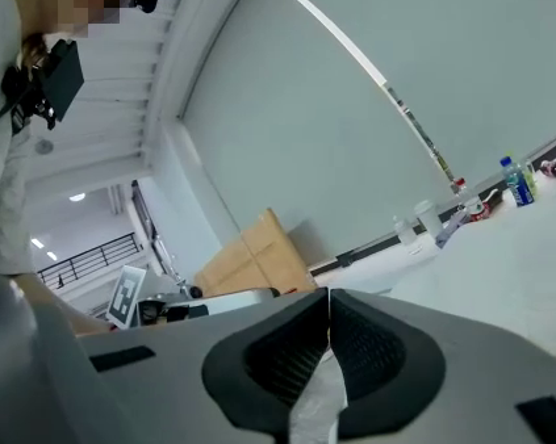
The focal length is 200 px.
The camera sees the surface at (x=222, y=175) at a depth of 198 centimeters.
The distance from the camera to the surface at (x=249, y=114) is 145 centimeters.
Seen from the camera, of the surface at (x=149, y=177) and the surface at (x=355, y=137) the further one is the surface at (x=149, y=177).
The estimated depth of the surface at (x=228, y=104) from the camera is 158 centimeters.
